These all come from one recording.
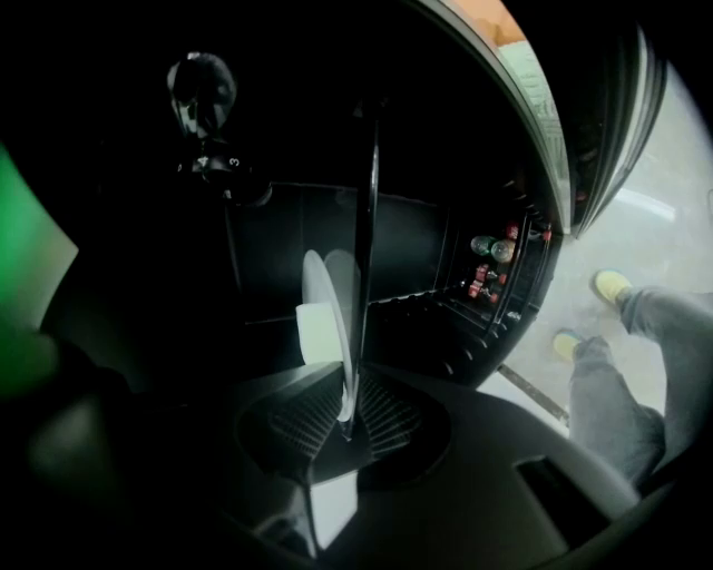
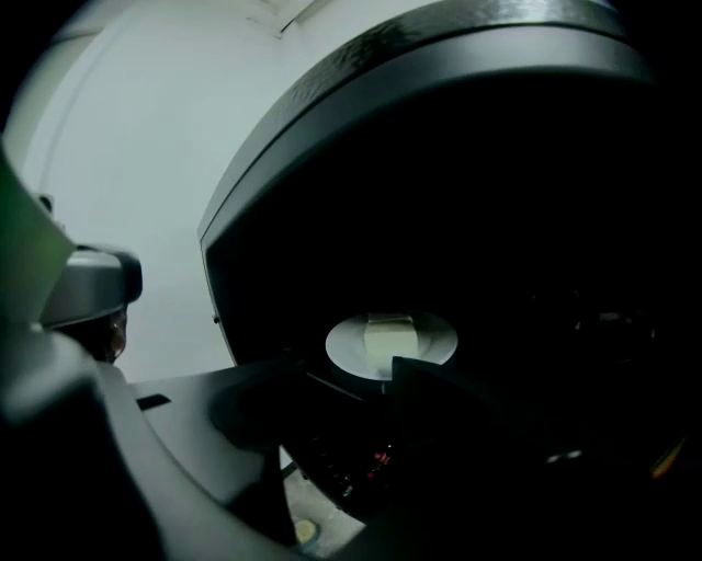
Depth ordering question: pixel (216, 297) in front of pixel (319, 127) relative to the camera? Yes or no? no
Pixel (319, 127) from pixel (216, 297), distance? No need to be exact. roughly 181 mm
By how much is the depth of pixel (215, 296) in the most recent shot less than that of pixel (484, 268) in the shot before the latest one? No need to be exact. 317 mm
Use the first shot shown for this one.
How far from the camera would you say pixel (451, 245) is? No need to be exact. roughly 474 mm
